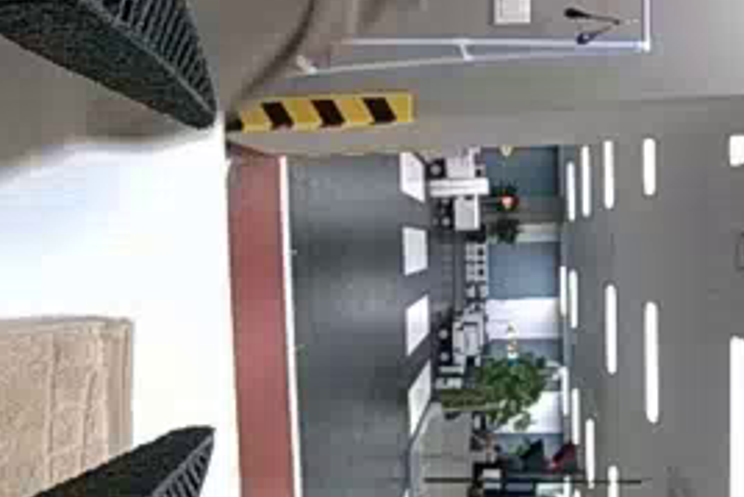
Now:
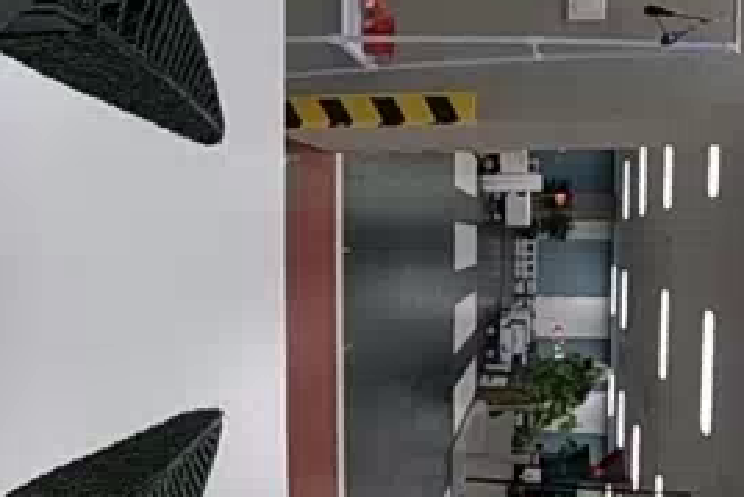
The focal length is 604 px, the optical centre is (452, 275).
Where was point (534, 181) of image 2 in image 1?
[481, 185]
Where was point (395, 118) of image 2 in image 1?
[335, 119]
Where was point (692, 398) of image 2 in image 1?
[639, 389]
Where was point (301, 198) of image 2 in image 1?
[246, 202]
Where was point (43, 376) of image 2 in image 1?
[26, 288]
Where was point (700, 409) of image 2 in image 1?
[647, 399]
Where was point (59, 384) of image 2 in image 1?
[39, 297]
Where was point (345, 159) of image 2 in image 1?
[289, 162]
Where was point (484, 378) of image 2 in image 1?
[439, 381]
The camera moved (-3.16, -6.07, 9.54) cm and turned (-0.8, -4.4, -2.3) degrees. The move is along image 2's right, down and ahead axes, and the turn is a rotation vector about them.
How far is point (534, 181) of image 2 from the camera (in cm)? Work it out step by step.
Match in image 1: (481, 185)
Lens distortion: small
Without the rotation = (481, 185) rotated by (0.8, 4.4, 2.3) degrees = (532, 178)
Parallax in y = 178 - 181 = -3 px, too small to triangulate
Depth ≈ 918.5 cm
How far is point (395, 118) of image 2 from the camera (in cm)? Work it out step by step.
Match in image 1: (335, 119)
Lens distortion: small
Without the rotation = (335, 119) rotated by (0.8, 4.4, 2.3) degrees = (389, 108)
Parallax in y = 108 - 118 = -10 px
Pixels from centre = 108 - 275 = -167 px
Depth = (focal length × move down - pixels from centre × move ahead) / parallax = (604 × (-6.07) - (-167) × 9.54) / (-10) = (-3666.28 - (-1593.18)) / (-10) = -2073.1 / (-10) = 207.3 cm
